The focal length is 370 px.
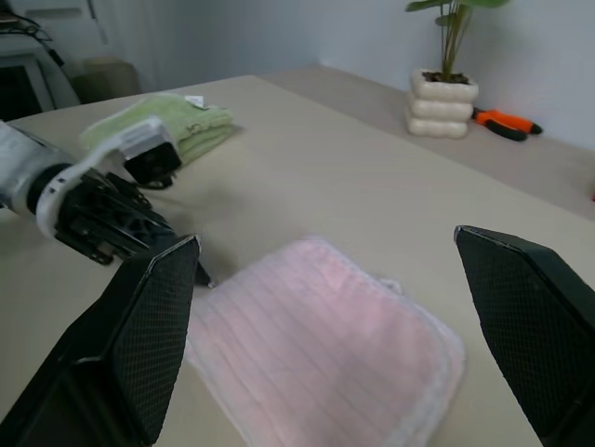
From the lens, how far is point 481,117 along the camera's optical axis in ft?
1.953

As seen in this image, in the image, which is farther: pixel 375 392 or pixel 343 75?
pixel 343 75

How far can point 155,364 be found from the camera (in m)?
0.070

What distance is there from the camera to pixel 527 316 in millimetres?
71

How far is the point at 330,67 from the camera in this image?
2.759 ft

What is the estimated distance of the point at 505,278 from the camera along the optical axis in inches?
3.10

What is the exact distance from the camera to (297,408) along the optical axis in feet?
0.703

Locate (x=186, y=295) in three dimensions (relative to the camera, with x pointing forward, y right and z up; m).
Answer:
(0.090, -0.026, -0.018)

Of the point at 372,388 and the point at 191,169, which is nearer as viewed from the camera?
the point at 372,388

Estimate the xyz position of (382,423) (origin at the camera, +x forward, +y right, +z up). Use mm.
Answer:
(205, 49, -112)

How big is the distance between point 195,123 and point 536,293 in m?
0.454

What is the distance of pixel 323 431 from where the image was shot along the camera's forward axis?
8.02 inches

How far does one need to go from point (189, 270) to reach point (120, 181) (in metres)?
0.219

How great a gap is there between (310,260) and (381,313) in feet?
0.245

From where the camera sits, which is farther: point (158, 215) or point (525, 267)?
point (158, 215)

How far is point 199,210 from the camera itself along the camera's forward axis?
1.218 feet

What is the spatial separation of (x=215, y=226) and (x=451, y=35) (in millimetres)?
433
